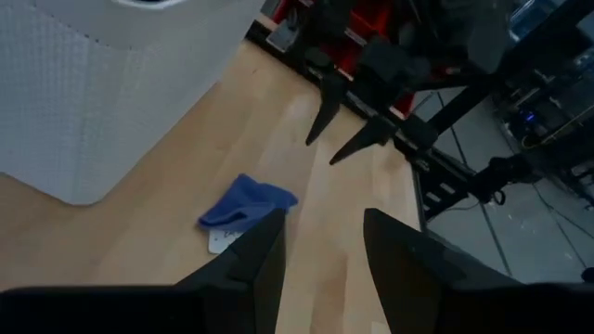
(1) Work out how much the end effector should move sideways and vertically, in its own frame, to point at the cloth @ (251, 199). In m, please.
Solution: left 0.070 m, then down 0.106 m
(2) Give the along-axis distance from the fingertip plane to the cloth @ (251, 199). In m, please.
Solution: 0.239 m
